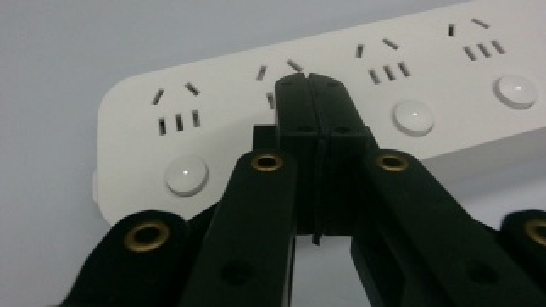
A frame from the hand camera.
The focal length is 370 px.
Operator: How wide is the button at (185,172), so I know how far to open the claw?
Robot: Just about 14 mm.
